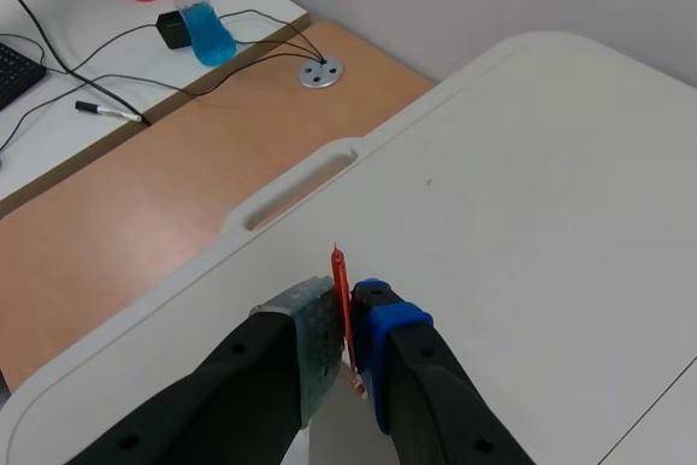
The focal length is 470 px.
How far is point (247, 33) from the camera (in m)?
0.824
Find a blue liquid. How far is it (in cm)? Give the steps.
Position in the image: (212, 41)
Edges: (192, 41), (223, 26)
Apparent size = √((223 - 192)² + (41 - 26)²) = 34 px
Physical size ≈ 5.8 cm
Distance from the camera = focal length · physical size / apparent size = 470 · 5.8 / 34 = 80.2 cm
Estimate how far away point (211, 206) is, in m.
0.660
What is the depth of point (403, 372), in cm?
8.9
